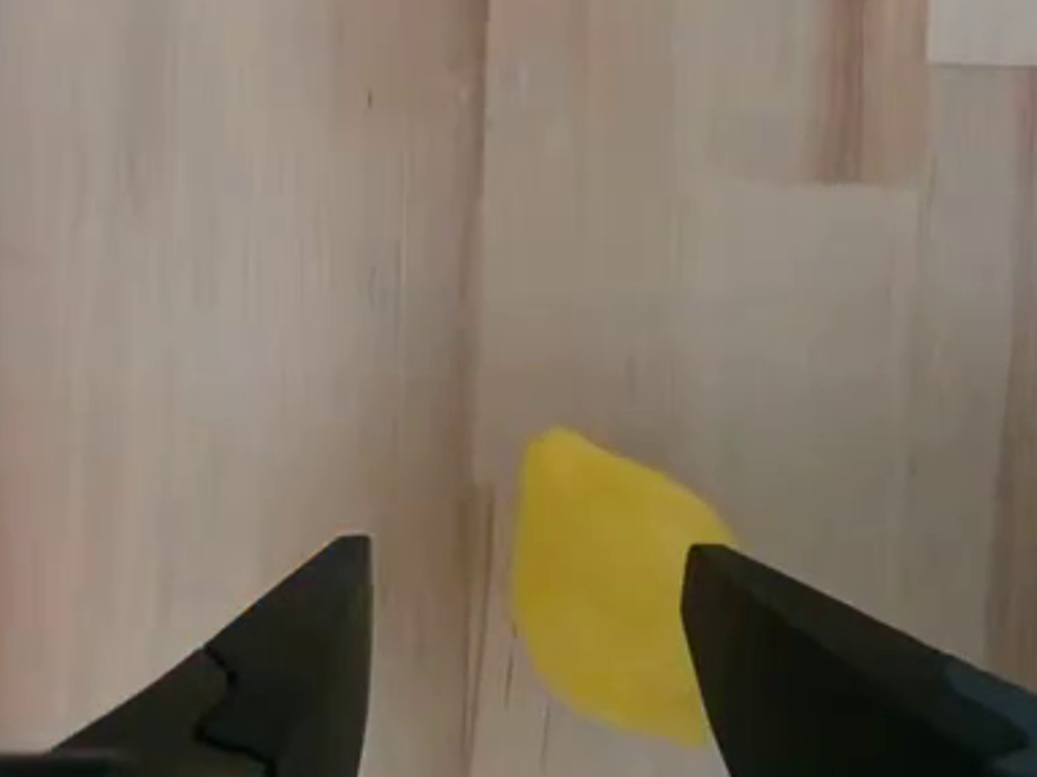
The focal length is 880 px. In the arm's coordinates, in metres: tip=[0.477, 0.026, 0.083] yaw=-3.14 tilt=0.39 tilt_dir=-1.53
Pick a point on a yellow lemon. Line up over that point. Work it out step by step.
Yellow lemon: at (594, 569)
Where the gripper would land: (490, 531)
Gap right in the image ≈ 0.019 m
Gap up in the image ≈ -0.006 m
Image right, in the arm's axes = (cos(yaw), sin(yaw)) = (cos(-3.14), sin(-3.14)) = (-1.000, -0.002)
Image up, in the arm's axes = (-sin(yaw), cos(yaw)) = (0.002, -1.000)
Move = gap right × image right + gap up × image up = 0.019 × (-1.000, -0.002) + (-0.006) × (0.002, -1.000) = (-0.019, 0.006) m
New position = tip + move = (0.477, 0.026) + (-0.019, 0.006) = (0.458, 0.032) m
Distance to move = √((-0.019)² + 0.006²) = 0.01992 m
Lined up before the move (within 0.02 m)? 0.01992 < 0.02, so yes
